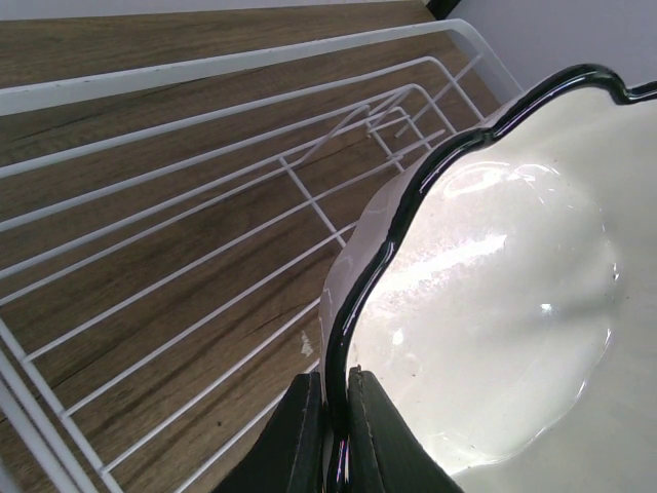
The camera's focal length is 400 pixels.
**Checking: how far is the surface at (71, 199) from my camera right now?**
Around 233 mm

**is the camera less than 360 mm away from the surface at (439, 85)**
No

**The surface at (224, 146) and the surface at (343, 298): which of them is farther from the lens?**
The surface at (224, 146)

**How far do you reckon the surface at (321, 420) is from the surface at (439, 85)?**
Around 528 mm

